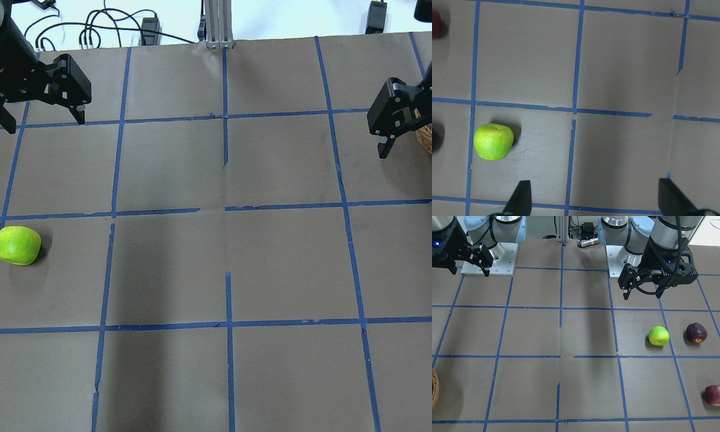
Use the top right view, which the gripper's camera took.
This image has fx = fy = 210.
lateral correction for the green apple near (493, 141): Left.
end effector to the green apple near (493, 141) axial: 266 millimeters.
